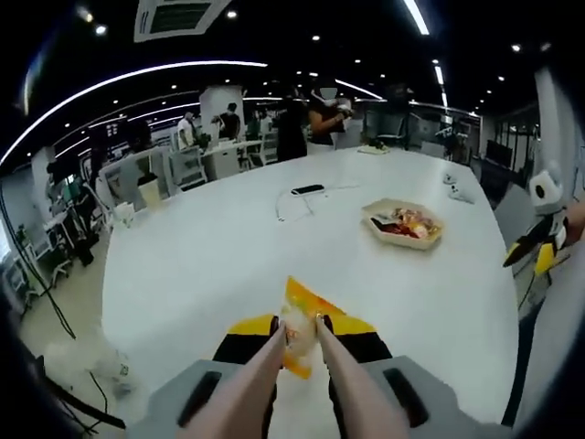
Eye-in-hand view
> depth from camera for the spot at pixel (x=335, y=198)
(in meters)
0.596 meters
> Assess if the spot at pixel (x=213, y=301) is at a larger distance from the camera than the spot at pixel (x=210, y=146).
Nope
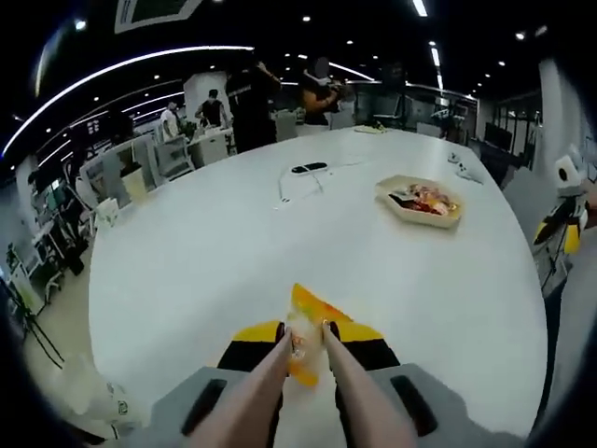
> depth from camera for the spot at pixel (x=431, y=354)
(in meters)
0.142 meters
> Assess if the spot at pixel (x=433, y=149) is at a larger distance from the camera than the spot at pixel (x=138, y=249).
Yep
